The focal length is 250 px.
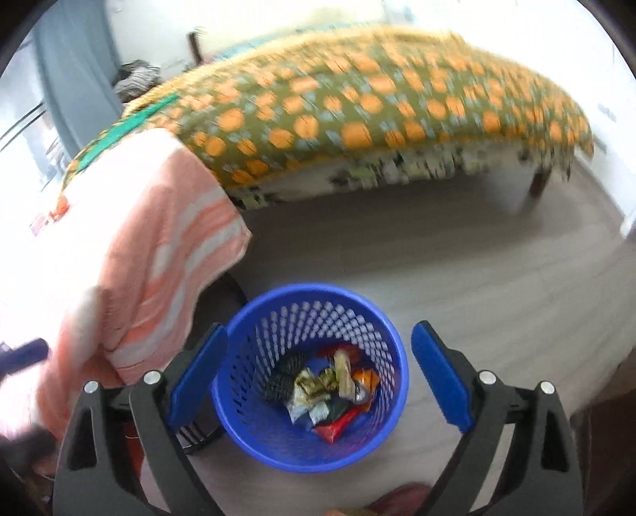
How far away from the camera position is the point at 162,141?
278 mm

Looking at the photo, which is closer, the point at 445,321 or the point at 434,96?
the point at 434,96

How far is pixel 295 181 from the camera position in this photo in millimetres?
562

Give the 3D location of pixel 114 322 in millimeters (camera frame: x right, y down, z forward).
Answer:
(-184, 54, 159)

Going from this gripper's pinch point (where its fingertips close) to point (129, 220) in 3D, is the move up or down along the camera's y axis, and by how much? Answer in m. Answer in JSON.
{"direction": "up", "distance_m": 0.074}

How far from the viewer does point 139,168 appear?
0.760ft

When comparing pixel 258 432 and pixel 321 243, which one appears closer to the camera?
pixel 258 432

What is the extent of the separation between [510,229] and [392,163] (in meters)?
0.487

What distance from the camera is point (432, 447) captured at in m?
0.365

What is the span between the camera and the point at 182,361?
3.10 inches

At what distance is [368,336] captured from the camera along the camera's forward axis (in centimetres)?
36.6

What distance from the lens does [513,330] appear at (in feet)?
1.499

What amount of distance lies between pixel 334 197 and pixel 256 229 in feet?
0.932

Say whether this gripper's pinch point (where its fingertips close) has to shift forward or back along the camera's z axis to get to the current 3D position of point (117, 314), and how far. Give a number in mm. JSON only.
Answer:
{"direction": "forward", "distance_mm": 30}

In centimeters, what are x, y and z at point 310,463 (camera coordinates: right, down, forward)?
(-0.9, 23.9, 21.8)

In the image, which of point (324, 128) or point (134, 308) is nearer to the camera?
point (134, 308)

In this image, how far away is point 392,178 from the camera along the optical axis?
0.574 metres

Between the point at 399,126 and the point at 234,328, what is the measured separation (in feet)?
1.410

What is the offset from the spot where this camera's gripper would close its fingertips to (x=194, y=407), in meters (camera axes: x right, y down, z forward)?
(-0.047, 0.017, -0.058)

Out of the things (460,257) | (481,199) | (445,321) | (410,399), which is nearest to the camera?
(410,399)

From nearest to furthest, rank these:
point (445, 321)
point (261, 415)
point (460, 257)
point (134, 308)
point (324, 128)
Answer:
point (134, 308) < point (261, 415) < point (324, 128) < point (445, 321) < point (460, 257)

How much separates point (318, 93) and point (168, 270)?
0.388m

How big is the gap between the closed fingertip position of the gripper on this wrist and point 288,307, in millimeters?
251

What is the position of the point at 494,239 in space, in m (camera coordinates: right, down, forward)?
(0.548, -0.073, 0.612)

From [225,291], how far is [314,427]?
443 millimetres

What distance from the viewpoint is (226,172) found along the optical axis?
16.91 inches

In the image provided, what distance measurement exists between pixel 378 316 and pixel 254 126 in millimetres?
384
